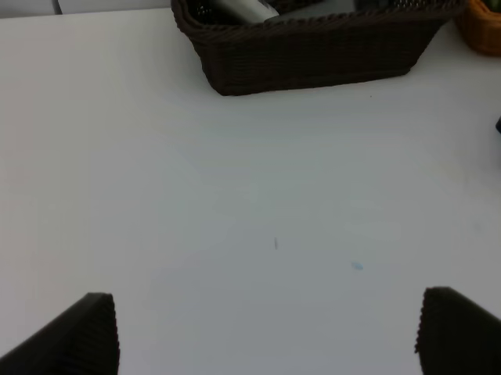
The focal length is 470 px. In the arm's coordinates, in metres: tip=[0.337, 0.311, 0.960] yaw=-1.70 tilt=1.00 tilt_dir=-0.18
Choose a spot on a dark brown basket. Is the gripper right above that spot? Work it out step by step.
Dark brown basket: at (313, 51)
Spot straight below the gripper: below the picture
Offset right in the picture ≈ 0.076 m
Offset up in the picture ≈ 0.357 m
Picture right, in the arm's axes = (cos(yaw), sin(yaw)) = (cos(-1.70), sin(-1.70)) = (-0.129, -0.992)
Picture up, in the arm's axes = (-sin(yaw), cos(yaw)) = (0.992, -0.129)
Move = offset right × picture right + offset up × picture up = 0.076 × (-0.129, -0.992) + 0.357 × (0.992, -0.129) = (0.344, -0.121) m
New position = tip + move = (0.337, 0.311) + (0.344, -0.121) = (0.681, 0.190) m
Length of the move = √(0.344² + (-0.121)²) = 0.365 m
Lined up (within 0.02 m)? 0.365 ≥ 0.02, so no
